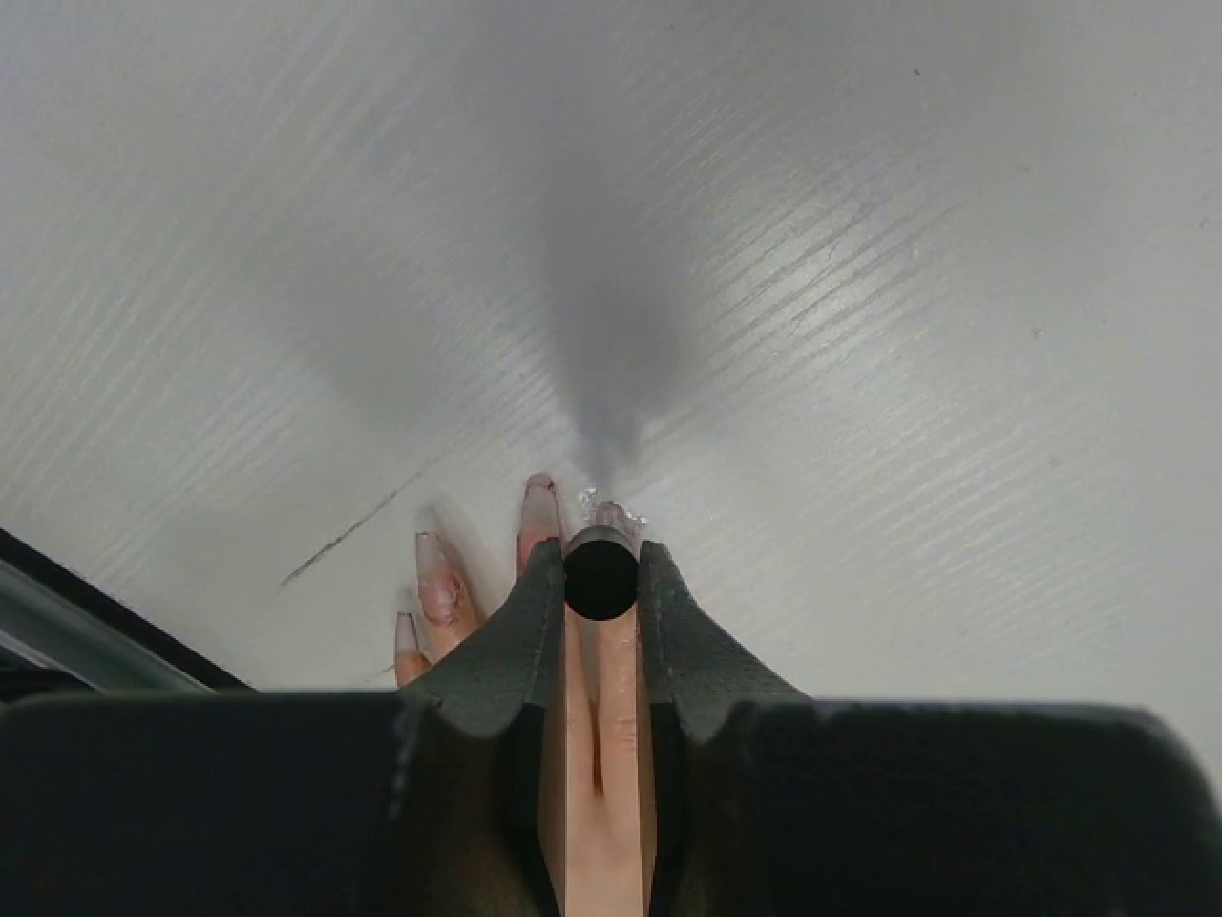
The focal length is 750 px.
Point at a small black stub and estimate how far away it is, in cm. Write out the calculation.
Location: (600, 568)
Endpoints: (600, 539), (600, 619)
Apparent span = 619 - 539 = 80 px
Physical span ≈ 1.6 cm
Distance = focal length * physical span / apparent span = 750 * 1.6 / 80 = 15.0 cm
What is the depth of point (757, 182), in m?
0.136
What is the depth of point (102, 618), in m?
0.212
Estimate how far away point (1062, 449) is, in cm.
16.3
